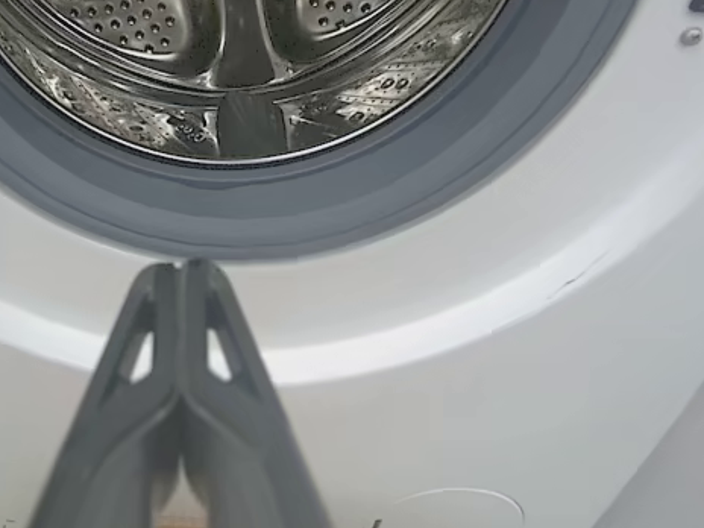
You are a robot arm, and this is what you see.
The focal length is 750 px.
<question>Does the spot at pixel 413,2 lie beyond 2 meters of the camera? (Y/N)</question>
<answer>N</answer>
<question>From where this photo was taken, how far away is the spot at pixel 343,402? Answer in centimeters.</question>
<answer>47.0 centimeters</answer>
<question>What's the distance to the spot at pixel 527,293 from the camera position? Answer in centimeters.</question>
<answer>44.1 centimeters</answer>
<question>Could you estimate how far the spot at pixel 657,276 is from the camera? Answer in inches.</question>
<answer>17.1 inches</answer>
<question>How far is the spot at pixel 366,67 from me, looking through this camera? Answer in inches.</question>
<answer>29.4 inches</answer>
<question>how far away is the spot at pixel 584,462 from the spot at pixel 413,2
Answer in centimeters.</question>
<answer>43.9 centimeters</answer>
